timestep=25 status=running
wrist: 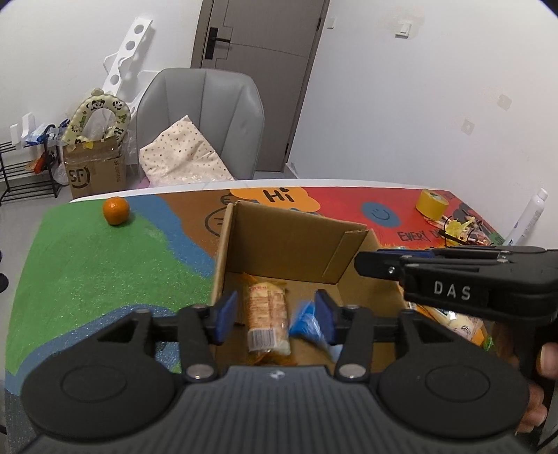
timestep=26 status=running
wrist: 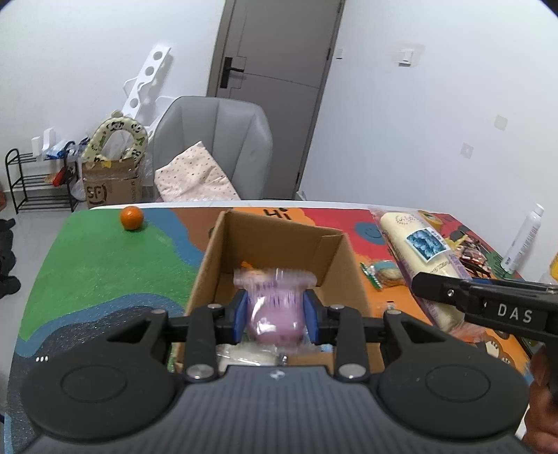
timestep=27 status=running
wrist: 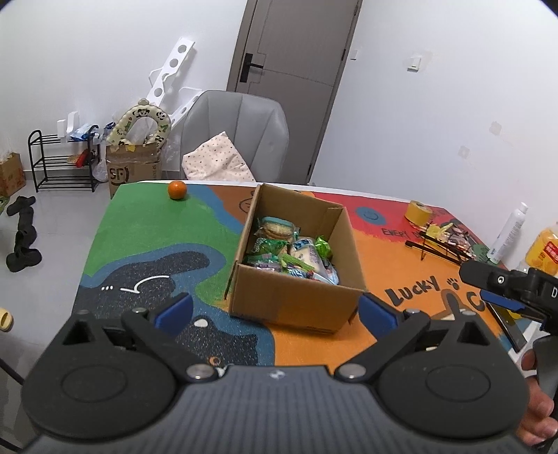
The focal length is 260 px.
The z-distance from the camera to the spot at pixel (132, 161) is 1530 mm.
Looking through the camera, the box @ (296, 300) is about 292 mm away.
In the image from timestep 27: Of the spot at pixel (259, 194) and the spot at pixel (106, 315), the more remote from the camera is the spot at pixel (259, 194).
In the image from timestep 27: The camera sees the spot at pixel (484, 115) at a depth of 752 mm.
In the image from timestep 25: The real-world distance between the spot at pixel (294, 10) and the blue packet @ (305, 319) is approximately 1998 mm.
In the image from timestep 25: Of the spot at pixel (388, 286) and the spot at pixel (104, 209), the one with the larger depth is the spot at pixel (104, 209).
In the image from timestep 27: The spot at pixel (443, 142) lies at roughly 1000 mm from the camera.
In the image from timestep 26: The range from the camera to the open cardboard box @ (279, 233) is 325 mm.
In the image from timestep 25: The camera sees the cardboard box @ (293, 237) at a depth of 283 mm.
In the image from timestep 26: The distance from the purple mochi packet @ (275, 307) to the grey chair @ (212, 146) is 994 mm.
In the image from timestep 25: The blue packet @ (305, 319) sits 260 mm from the camera.
